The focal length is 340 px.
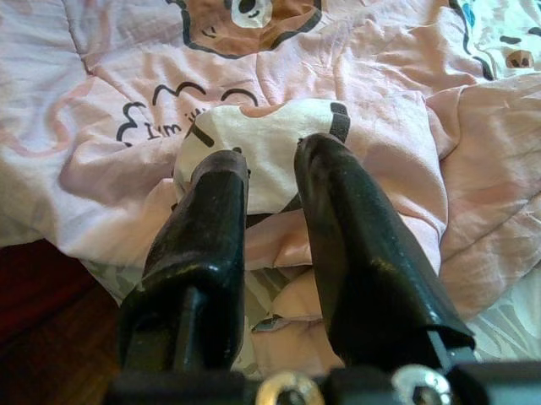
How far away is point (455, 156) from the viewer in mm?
226

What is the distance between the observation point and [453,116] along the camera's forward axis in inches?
9.24

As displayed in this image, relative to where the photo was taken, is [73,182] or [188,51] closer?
[73,182]

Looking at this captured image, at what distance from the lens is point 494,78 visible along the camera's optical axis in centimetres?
36.2

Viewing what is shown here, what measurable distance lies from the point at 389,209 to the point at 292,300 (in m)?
0.158

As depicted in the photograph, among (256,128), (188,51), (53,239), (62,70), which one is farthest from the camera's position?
(188,51)

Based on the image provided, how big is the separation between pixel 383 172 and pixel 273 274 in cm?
10.8

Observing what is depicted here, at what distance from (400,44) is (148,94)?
281 mm

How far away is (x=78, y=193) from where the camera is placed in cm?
24.8

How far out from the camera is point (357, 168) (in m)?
0.081

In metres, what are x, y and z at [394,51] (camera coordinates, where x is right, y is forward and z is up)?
(0.145, 0.378, 0.166)

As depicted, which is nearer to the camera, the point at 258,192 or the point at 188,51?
the point at 258,192

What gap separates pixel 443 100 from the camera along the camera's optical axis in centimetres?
24.6

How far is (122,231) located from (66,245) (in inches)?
1.46

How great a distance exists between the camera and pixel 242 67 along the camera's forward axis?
0.350 m

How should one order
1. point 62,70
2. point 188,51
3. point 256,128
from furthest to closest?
point 188,51 → point 62,70 → point 256,128

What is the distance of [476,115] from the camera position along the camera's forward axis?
22.6 cm

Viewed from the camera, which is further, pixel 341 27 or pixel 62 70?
pixel 341 27

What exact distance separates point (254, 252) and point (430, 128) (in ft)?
0.478

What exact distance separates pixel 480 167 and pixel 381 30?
0.246m

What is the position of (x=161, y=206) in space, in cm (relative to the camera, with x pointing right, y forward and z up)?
(-7.7, 25.1, -0.6)

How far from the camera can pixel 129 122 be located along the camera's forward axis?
0.293m

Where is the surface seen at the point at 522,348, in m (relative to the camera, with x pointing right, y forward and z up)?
(0.182, 0.237, -0.106)
